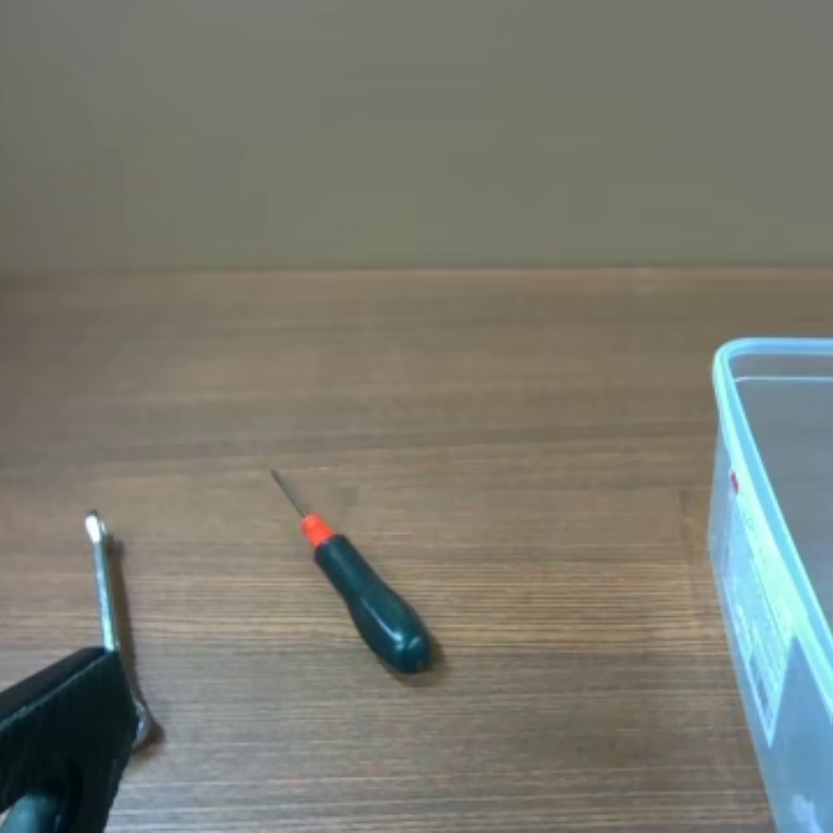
Operator: Advance the TCP 10 inches along its approach direction: would it remain short of the screwdriver? (yes/no)
Robot: no
Operator: The screwdriver, left of the hand or right of it? Tell me briefly.
Robot: My answer: left.
